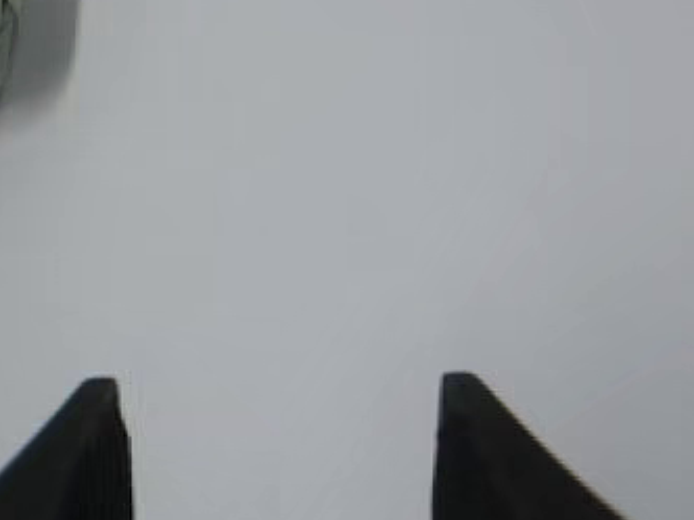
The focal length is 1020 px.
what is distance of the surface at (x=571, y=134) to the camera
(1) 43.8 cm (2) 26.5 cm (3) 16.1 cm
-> 1
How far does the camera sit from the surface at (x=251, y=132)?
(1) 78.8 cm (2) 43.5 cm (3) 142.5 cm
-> 2
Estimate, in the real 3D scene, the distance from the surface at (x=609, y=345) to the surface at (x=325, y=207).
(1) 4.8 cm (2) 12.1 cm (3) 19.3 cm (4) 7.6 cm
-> 2
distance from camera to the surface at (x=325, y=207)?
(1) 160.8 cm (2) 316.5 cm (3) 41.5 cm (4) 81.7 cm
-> 3
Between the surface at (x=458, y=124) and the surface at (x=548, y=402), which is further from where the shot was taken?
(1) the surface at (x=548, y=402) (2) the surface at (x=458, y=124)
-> 2
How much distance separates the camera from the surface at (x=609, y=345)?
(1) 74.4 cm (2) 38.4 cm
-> 2
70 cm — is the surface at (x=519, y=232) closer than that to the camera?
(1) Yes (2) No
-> 1
